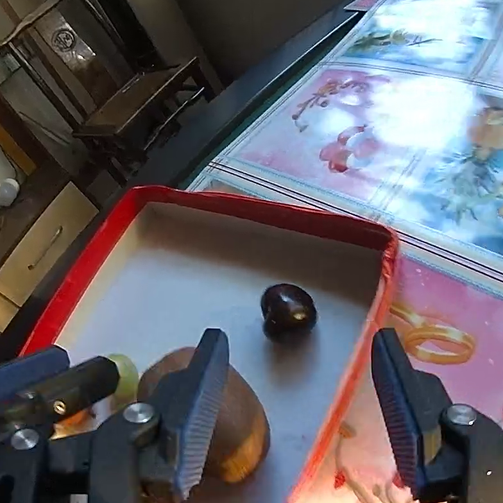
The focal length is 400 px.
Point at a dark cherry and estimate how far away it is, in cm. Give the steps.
Location: (289, 309)
Endpoints: (282, 283), (293, 335)
Size in the image = √((293 - 282)² + (335 - 283)²) = 53 px
True size ≈ 2.4 cm
Depth = focal length × true size / size in the image = 400 × 2.4 / 53 = 18.1 cm
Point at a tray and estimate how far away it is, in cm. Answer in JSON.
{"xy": [175, 265], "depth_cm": 23.8}
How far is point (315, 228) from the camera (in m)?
0.196
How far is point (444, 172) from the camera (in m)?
0.214
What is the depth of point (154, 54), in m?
1.497
